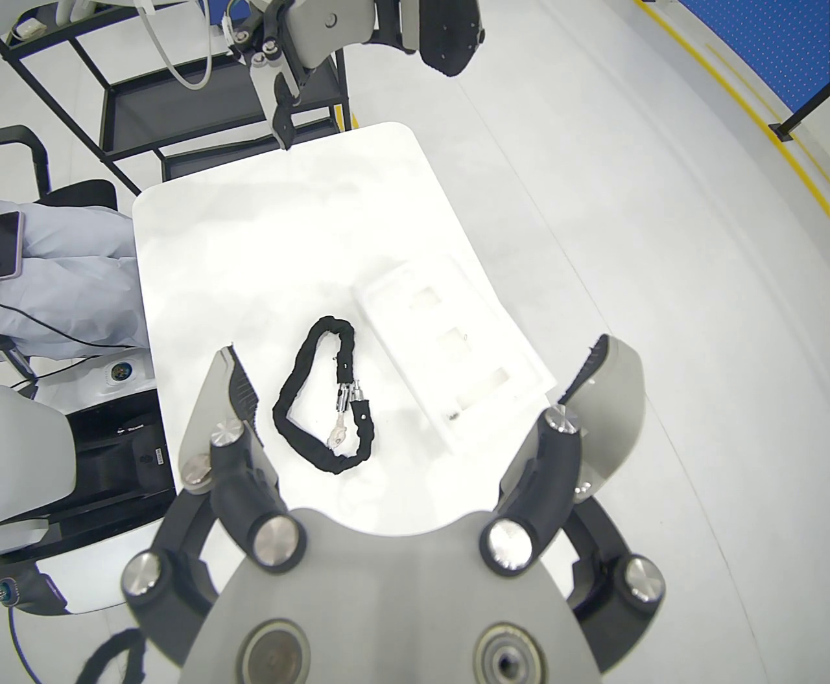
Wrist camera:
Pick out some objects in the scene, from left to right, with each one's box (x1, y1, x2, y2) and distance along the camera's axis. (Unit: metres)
black metal cart: [0, 5, 351, 195], 0.912 m
black office chair: [0, 125, 117, 393], 0.740 m
black chain lock: [273, 316, 374, 474], 0.460 m
white foam tray: [355, 256, 556, 453], 0.499 m

